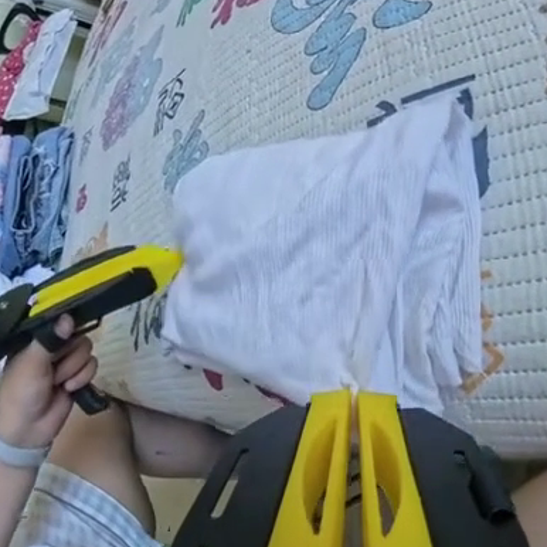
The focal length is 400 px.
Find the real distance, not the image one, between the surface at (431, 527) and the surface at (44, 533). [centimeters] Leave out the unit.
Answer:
44.6
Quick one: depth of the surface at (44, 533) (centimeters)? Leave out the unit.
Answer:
33.1
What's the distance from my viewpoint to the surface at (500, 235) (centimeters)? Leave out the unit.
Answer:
15.7
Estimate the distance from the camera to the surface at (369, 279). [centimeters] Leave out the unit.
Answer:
16.8
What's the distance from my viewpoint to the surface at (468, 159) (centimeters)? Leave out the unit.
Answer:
17.4
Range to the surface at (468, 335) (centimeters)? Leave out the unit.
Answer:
15.0
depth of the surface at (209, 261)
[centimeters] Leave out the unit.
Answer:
22.6
